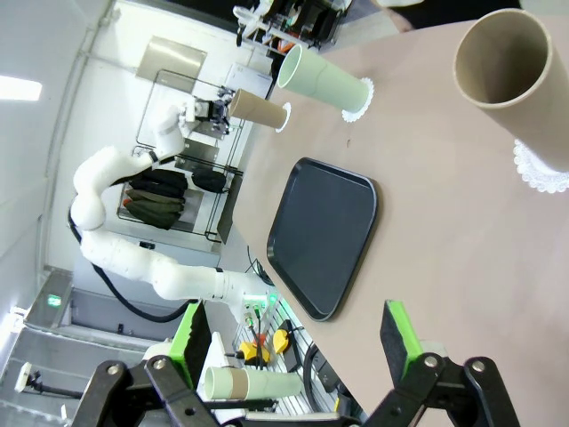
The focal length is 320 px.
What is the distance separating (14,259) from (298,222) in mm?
3995

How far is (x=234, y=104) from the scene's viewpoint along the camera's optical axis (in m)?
0.858

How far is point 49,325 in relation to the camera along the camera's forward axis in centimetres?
323.4

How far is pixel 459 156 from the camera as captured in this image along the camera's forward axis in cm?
36.4

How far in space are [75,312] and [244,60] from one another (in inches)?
185.70

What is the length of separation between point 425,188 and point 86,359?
3.812 meters

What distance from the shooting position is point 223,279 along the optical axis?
39.99 inches

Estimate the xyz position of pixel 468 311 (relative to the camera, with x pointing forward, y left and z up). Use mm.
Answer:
(309, -204, -97)

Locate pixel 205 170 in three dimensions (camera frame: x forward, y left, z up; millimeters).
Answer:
(4124, 1057, 717)

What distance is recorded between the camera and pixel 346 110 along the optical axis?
0.629 meters

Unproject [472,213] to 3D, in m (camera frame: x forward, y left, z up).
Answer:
(0.333, -0.219, 0.013)

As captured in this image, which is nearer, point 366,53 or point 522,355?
point 522,355

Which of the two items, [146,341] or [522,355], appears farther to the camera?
[146,341]

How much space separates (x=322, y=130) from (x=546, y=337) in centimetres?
60.5

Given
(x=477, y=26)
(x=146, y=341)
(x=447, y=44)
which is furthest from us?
(x=146, y=341)

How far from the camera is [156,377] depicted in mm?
90

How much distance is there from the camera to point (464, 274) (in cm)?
32.7

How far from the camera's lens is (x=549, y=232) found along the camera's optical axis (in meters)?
0.241

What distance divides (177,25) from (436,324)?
4566mm

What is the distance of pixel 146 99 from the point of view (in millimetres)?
3717

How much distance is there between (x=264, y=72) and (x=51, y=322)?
4484 millimetres

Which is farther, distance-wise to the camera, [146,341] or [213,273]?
[146,341]

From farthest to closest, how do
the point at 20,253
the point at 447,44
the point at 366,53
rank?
the point at 20,253, the point at 366,53, the point at 447,44
